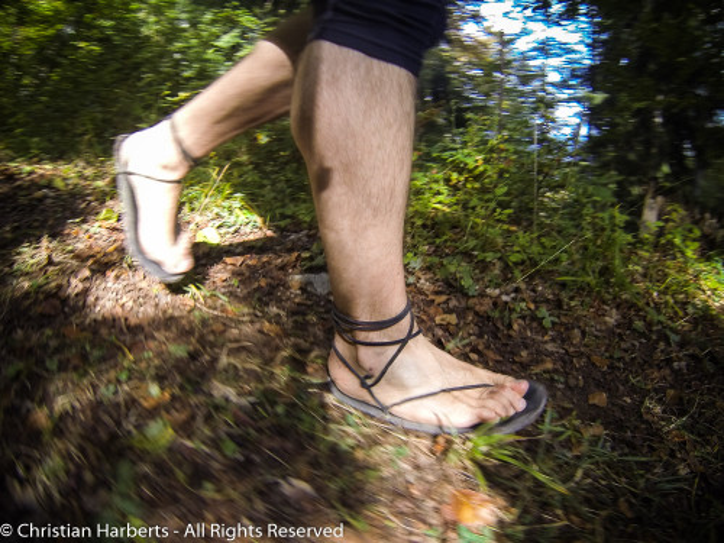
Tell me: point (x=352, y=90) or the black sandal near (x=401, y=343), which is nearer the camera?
point (x=352, y=90)
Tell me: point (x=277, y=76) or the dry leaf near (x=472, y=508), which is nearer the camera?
dry leaf near (x=472, y=508)
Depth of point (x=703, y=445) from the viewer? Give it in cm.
71.0
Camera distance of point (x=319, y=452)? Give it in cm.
55.9
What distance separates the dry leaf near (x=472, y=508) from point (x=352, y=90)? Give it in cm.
44.9
